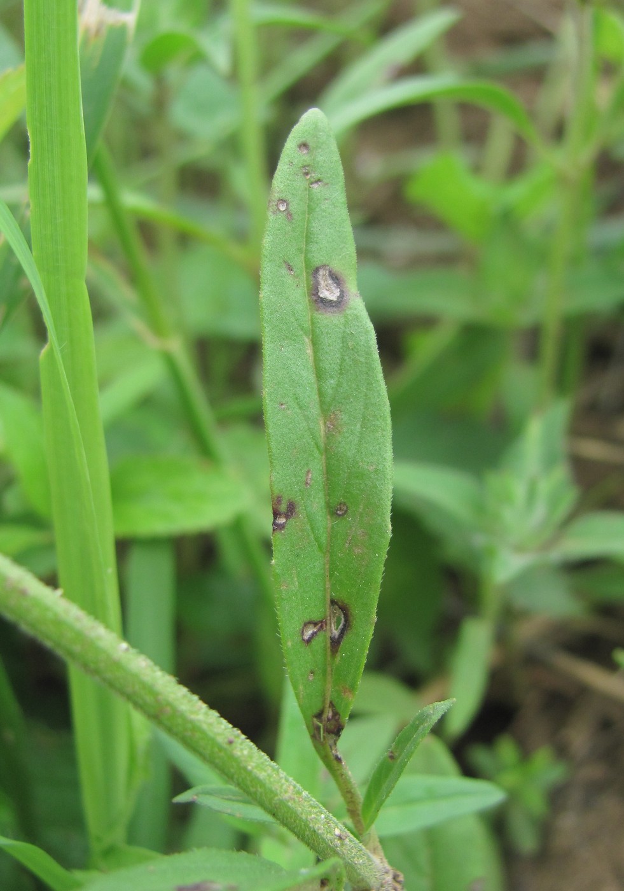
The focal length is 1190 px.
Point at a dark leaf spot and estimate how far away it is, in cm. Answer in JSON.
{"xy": [338, 624], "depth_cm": 9.6}
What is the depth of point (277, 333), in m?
0.09
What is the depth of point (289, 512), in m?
0.09
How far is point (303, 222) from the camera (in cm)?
9.5
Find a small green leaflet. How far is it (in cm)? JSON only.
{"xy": [323, 434], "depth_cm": 9.5}
